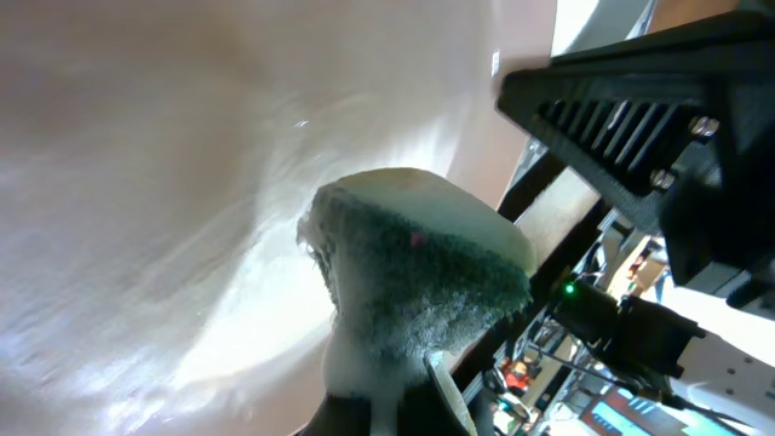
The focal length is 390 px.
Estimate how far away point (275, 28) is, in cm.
10.4
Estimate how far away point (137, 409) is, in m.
0.135
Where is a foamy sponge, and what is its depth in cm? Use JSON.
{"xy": [426, 260], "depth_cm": 7.8}
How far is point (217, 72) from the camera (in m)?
0.099
